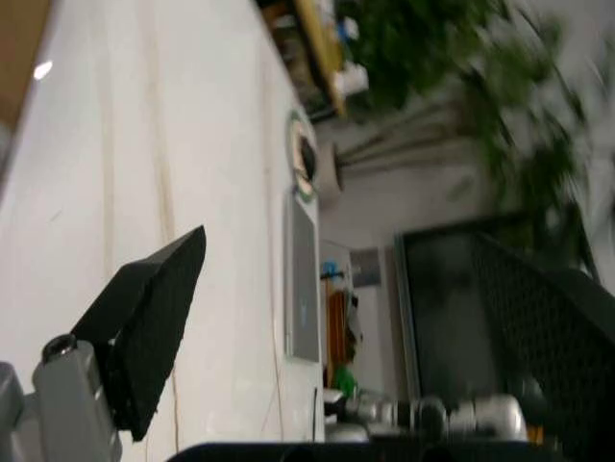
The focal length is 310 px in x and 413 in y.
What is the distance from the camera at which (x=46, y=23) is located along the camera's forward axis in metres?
0.311

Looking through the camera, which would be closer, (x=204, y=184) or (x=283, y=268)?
(x=204, y=184)

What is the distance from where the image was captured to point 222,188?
1.822 ft

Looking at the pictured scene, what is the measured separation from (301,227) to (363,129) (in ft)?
7.616

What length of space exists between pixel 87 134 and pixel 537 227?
2467mm

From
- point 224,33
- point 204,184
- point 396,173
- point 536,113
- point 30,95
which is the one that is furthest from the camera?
point 396,173

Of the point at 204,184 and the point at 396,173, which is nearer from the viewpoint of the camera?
the point at 204,184

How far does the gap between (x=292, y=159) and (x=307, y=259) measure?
0.736 feet

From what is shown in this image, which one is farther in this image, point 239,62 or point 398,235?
point 398,235

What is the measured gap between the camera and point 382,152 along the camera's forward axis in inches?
106.33

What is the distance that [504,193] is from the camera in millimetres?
2213

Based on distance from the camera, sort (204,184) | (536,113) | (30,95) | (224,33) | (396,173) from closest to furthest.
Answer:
(30,95), (204,184), (224,33), (536,113), (396,173)

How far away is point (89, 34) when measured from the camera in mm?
355

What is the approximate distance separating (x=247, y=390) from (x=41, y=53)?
0.434 m

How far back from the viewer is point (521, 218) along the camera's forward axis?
209.6 cm

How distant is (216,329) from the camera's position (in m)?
0.481

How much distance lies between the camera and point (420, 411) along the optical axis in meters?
0.923

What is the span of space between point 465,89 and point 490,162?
560 millimetres

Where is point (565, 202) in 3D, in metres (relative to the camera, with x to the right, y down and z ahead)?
(1.699, -0.149, 1.996)

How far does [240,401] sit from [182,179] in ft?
0.922

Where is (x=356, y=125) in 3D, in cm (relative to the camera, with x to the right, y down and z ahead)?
(50.8, -77.9, 300.6)

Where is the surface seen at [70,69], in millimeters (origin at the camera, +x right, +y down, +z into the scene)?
(-248, -130, 326)

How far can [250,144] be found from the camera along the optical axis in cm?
68.0
